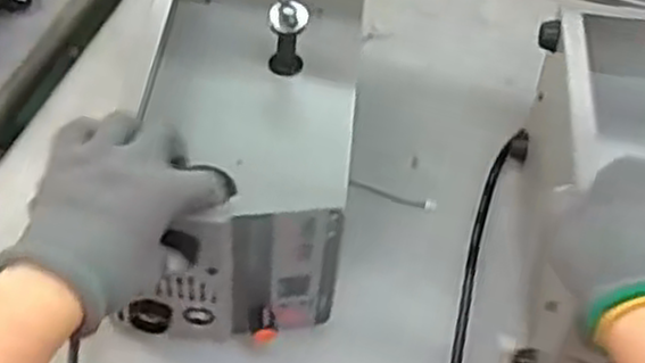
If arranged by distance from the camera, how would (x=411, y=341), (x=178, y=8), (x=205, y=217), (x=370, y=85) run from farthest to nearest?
(x=370, y=85)
(x=178, y=8)
(x=411, y=341)
(x=205, y=217)

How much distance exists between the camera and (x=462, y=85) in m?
0.834

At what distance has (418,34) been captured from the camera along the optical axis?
86.7 cm

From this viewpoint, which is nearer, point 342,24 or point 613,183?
point 613,183

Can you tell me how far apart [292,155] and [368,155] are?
0.219ft

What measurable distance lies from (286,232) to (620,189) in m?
0.203

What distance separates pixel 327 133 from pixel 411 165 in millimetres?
79

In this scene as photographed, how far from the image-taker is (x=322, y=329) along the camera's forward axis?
669 millimetres

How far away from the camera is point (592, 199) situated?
482mm

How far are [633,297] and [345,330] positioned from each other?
282 mm

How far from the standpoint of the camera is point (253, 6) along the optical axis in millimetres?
743

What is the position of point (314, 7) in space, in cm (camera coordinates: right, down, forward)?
(-0.7, -15.2, 74.0)

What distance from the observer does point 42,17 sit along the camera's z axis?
2.835 ft

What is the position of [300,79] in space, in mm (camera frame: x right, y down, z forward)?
(-19, -91, 755)

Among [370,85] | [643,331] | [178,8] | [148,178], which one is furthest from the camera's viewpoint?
[370,85]

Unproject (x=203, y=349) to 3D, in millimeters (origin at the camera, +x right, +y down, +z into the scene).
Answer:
(-90, 126, 647)

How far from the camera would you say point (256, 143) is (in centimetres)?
76.0

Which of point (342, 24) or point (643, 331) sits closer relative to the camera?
point (643, 331)

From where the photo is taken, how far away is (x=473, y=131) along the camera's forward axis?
78.8cm

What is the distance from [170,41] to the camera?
0.740 meters

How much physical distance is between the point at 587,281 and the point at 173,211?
0.755 ft

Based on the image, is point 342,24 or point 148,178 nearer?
point 148,178

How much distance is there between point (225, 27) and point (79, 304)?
1.209 feet
